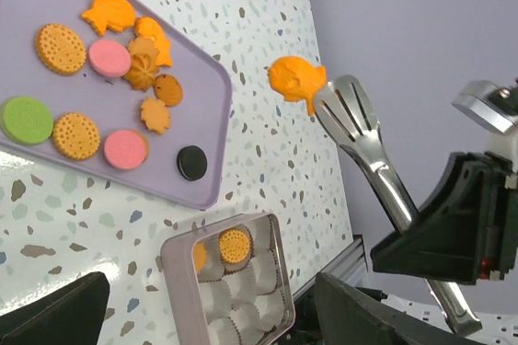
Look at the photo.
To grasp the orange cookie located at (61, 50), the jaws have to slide left.
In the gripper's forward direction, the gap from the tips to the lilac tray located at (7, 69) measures 24.2 cm.
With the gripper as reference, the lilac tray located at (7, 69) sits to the left.
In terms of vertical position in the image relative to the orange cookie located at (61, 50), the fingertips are further down.
